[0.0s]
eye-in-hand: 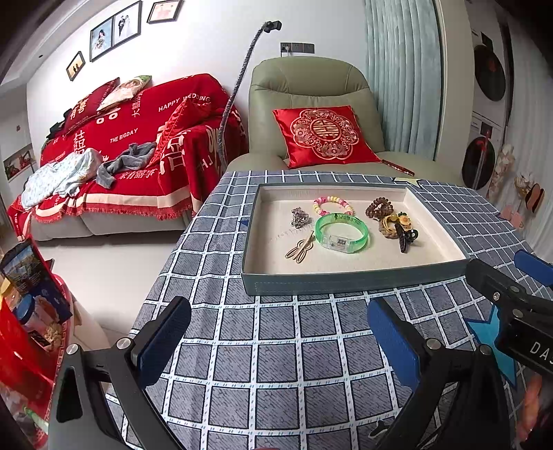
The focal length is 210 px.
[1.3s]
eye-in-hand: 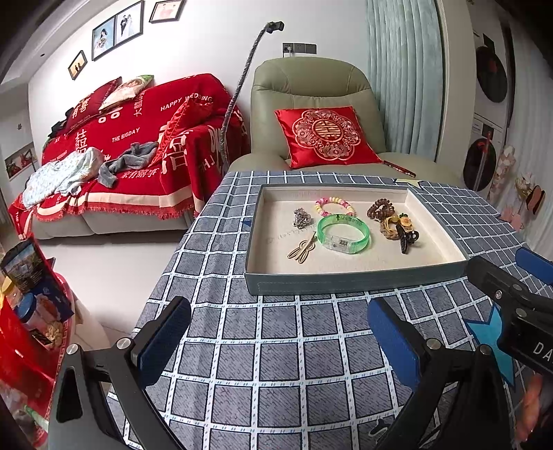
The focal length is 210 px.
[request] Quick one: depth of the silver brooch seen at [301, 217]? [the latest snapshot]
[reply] 32.6cm
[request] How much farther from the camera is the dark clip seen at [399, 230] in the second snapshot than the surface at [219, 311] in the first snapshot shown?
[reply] 6.3cm
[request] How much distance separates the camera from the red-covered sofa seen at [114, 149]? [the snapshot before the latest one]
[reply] 120.3cm
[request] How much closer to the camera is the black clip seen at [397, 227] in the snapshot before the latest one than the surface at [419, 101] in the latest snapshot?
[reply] 49.8cm
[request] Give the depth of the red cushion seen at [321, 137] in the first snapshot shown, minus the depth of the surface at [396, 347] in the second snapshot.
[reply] 77.2cm
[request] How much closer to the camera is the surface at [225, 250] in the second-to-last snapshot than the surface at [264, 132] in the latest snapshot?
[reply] 72.5cm
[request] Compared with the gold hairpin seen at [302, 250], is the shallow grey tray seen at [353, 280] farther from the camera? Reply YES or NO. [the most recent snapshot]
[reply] NO
